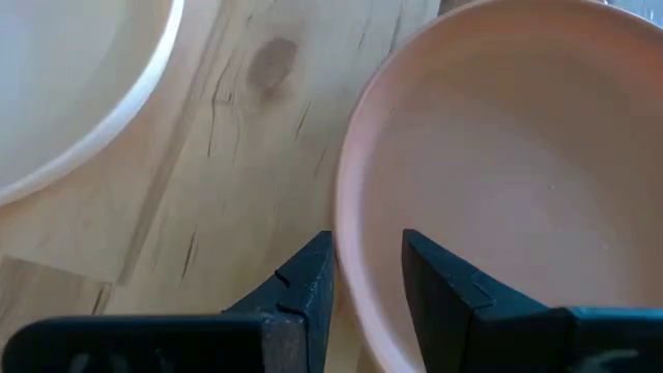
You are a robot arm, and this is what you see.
- TCP centering move for the peach-pink plate at pixel (502,154): Right by 6.3 cm, up by 1.7 cm.
- depth of the peach-pink plate at pixel (502,154): 14.9 cm.
